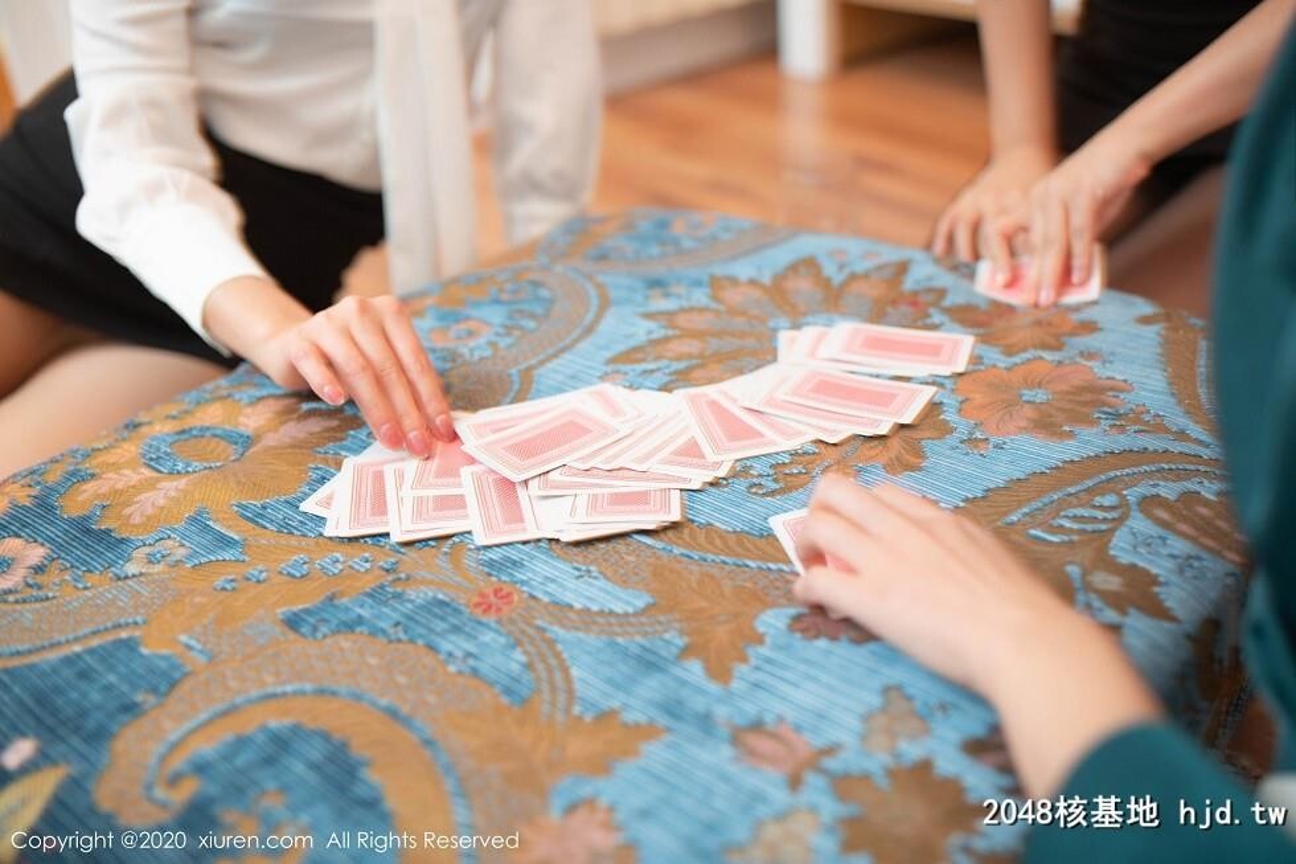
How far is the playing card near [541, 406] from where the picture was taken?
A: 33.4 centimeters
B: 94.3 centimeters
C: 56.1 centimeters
B
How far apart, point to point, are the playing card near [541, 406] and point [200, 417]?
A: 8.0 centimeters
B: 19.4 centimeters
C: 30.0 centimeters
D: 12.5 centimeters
B
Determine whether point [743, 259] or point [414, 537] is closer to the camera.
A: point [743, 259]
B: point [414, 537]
B
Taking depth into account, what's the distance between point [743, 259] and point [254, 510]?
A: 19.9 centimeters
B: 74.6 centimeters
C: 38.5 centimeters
C
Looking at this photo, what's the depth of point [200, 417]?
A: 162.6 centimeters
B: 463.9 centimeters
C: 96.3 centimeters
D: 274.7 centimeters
C
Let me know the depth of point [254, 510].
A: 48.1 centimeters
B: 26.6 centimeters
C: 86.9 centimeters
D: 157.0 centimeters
C
